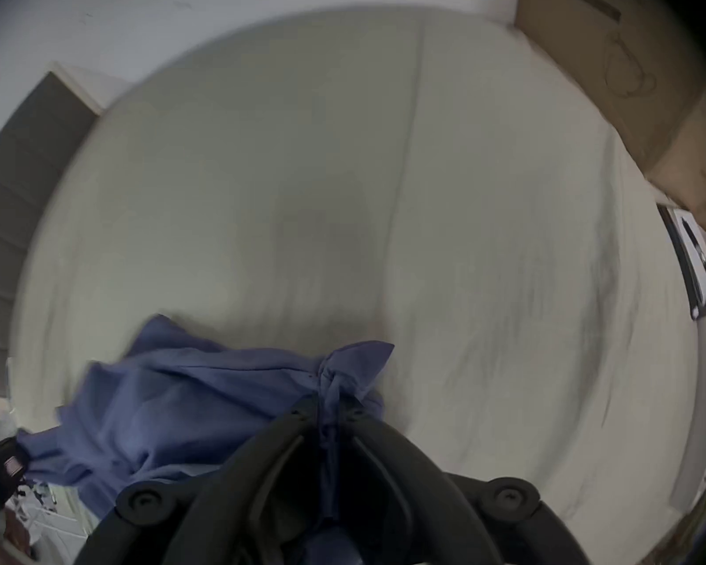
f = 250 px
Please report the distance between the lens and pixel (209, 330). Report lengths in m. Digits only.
0.157
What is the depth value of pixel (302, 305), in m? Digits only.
0.155
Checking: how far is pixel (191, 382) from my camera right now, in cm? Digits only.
14.9
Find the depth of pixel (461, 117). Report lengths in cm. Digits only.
19.1
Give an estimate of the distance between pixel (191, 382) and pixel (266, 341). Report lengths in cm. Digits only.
7.3
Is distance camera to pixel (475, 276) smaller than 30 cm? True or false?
True
